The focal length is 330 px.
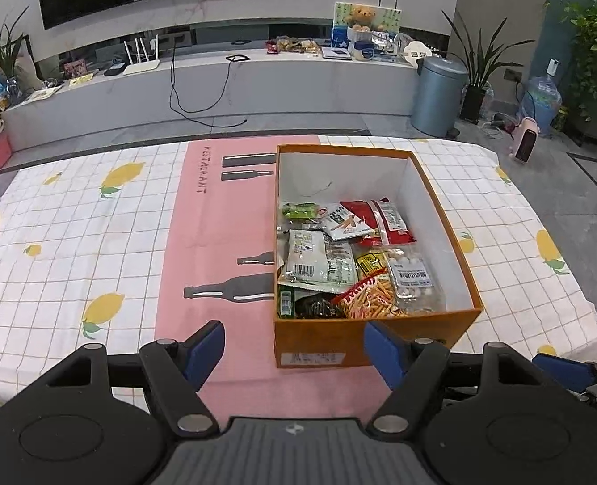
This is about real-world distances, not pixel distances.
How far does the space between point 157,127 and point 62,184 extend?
1094mm

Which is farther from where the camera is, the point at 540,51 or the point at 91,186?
the point at 540,51

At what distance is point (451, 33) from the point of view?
5.153 feet

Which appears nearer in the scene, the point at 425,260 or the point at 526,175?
the point at 425,260

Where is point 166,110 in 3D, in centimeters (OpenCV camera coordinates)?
(-67.7, -68.3, 153.4)

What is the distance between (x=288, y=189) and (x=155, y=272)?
0.797 feet

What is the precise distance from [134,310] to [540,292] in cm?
62.0

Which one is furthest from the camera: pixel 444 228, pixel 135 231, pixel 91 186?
pixel 91 186

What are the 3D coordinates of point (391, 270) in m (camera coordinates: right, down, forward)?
(0.114, 0.034, 0.400)

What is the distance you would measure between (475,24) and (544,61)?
26.84 inches

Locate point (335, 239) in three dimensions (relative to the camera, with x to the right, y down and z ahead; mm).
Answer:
(48, -4, 434)

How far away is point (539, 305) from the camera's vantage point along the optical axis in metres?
0.424

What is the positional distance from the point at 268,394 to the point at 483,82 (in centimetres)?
205.6

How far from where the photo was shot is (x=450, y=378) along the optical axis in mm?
88

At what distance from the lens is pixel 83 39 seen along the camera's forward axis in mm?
1330

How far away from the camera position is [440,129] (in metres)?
1.555

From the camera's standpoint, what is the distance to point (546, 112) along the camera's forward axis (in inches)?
66.14

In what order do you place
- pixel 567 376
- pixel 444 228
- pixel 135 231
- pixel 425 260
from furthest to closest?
pixel 135 231, pixel 425 260, pixel 444 228, pixel 567 376

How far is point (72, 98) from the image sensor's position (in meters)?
1.354

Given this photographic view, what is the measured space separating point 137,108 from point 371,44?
49.50 inches

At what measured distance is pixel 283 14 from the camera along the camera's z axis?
146.9 cm

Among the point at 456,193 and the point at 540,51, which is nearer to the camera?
the point at 456,193

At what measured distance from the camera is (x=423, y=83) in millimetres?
1457
